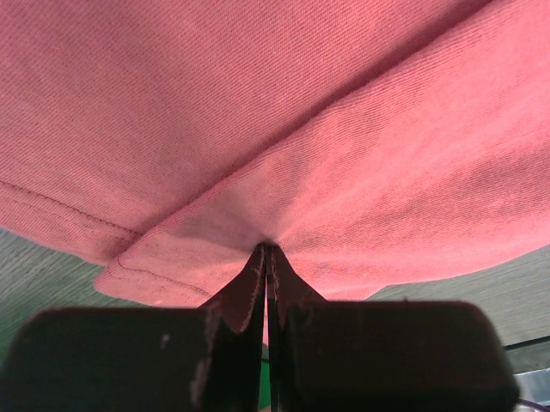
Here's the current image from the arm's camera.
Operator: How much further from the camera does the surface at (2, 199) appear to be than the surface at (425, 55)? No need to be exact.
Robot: 2 centimetres
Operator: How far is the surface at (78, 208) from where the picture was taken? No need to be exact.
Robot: 12 centimetres
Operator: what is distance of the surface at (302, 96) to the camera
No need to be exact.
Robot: 9 centimetres
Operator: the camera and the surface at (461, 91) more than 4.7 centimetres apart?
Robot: Yes
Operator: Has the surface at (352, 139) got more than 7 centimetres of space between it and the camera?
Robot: Yes
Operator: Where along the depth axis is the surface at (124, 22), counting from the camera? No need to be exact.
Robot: 7 centimetres
